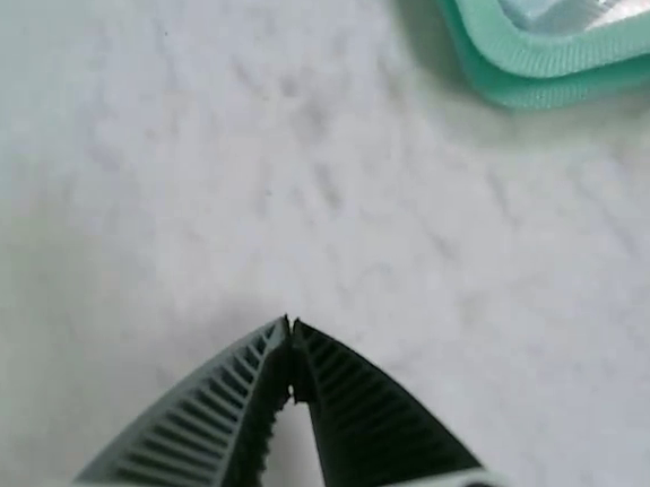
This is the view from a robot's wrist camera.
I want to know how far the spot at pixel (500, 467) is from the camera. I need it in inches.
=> 5.8 in
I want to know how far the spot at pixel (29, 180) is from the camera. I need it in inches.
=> 7.3 in
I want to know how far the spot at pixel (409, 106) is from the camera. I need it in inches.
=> 6.6 in
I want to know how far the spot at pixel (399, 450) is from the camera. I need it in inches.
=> 3.5 in
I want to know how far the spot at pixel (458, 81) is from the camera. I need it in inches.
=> 6.6 in
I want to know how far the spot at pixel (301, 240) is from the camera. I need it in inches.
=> 6.6 in
